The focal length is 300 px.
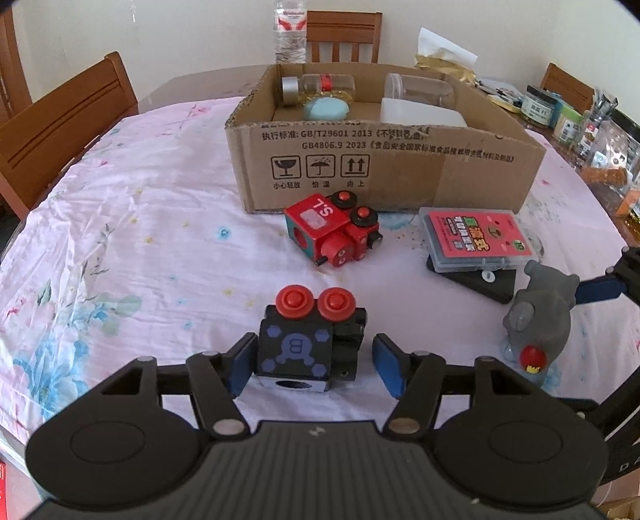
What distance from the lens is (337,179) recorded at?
0.675 ft

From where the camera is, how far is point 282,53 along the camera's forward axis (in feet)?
1.461

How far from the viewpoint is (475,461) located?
0.043m

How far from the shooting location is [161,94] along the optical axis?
493 mm

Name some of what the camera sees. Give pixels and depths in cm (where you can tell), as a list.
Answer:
- white block (421,113): 23.6 cm
- silver cap (290,91): 31.7 cm
- cardboard box (384,176): 20.3 cm
- clear jar (421,86)
- pink-topped clear case (478,242)
- red toy train (335,229): 18.2 cm

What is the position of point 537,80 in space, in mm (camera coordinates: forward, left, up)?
(994, -1163, 989)

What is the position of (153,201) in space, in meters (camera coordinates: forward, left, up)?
(0.239, 0.149, 0.062)

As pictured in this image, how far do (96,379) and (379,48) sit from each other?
56.06 inches

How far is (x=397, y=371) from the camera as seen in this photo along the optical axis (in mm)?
107

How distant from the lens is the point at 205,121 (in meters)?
0.351

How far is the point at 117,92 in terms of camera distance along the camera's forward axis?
0.445m

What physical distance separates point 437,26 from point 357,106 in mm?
1121

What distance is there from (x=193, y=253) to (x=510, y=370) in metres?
0.203

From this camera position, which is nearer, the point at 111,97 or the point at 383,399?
the point at 383,399

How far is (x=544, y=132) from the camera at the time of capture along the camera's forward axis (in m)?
0.416

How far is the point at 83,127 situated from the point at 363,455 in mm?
652

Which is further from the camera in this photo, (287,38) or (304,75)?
(287,38)

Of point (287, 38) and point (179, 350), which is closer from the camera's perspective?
point (179, 350)
